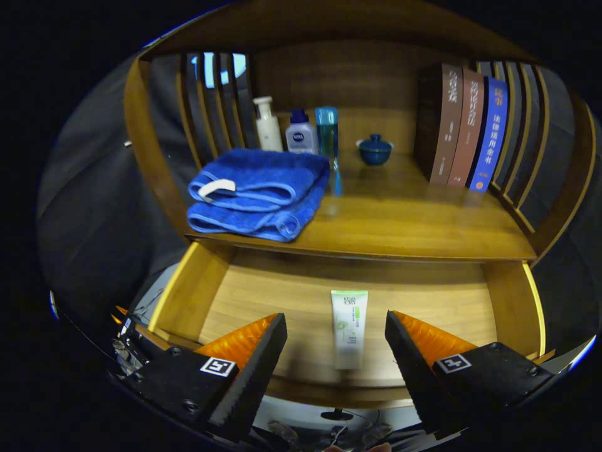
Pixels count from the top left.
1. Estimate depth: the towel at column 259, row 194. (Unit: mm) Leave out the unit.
242
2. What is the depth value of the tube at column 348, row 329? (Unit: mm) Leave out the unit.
238
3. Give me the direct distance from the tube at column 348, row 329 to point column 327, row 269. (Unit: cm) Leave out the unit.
12.3
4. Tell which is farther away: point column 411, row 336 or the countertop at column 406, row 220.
countertop at column 406, row 220
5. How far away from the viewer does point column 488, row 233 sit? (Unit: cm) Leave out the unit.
18.7
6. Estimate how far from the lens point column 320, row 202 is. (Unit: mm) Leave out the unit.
286
